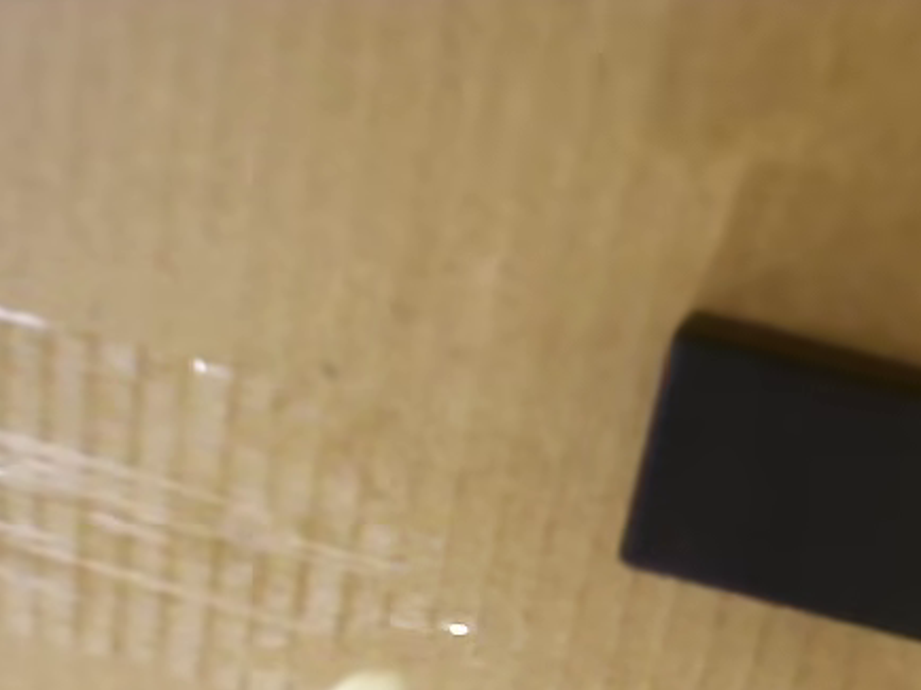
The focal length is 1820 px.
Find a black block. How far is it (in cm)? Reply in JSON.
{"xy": [820, 478], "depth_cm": 13.6}
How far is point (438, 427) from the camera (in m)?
0.153
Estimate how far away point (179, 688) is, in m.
0.165
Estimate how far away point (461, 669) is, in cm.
16.2
